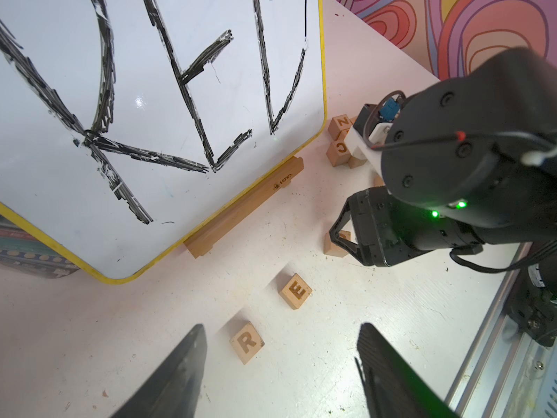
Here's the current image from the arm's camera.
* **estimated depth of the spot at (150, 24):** 173 mm
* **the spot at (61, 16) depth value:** 143 mm
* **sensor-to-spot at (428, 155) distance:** 121 mm
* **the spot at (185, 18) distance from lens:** 186 mm
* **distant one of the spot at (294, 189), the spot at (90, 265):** the spot at (294, 189)
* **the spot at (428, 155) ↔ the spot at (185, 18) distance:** 203 mm
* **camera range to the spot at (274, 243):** 344 mm
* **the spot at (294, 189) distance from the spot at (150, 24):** 261 mm
